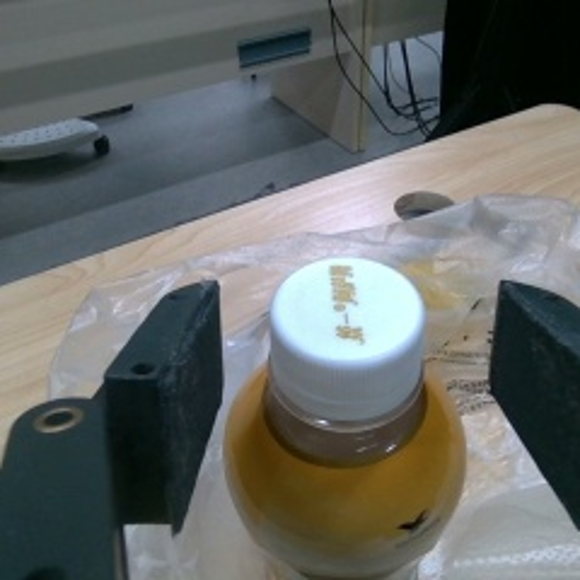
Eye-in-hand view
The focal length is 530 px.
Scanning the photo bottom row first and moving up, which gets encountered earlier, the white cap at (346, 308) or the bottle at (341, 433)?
the bottle
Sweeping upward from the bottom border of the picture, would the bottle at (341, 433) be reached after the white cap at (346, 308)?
no
